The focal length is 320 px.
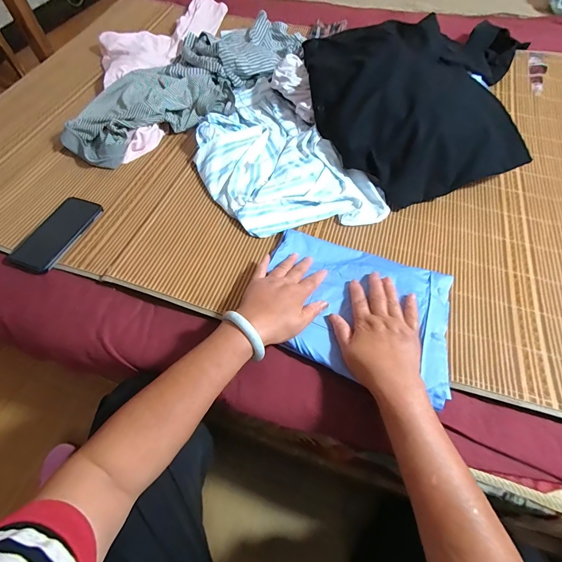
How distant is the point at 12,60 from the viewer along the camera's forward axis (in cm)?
137.8

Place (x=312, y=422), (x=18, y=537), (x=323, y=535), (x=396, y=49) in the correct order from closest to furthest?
(x=18, y=537)
(x=312, y=422)
(x=396, y=49)
(x=323, y=535)

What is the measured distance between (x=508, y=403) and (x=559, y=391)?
0.263 ft

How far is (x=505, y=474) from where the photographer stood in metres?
0.42

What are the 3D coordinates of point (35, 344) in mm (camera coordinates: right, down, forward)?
(-375, 96, 482)

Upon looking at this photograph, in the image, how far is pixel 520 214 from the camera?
622 mm

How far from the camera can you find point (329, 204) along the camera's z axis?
590 mm

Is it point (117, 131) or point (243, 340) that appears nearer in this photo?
point (243, 340)

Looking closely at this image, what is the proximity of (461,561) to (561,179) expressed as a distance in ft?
2.36

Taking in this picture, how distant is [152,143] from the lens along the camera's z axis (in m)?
0.67

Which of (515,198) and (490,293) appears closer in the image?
(490,293)

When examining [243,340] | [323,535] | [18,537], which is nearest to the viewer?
[18,537]

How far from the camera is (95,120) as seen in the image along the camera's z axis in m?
0.64

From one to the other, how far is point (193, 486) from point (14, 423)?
672mm

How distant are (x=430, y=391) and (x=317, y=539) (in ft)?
1.62

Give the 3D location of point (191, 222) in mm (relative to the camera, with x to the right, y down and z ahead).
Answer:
(-165, -108, 577)

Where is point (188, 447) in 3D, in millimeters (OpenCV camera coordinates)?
(-129, 228, 451)

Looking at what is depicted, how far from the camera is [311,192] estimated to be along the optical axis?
0.59m

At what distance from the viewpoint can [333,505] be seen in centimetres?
70.1

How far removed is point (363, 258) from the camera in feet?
1.75

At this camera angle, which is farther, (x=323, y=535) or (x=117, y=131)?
(x=323, y=535)

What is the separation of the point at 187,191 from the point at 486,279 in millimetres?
552

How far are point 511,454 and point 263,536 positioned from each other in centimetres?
54.0
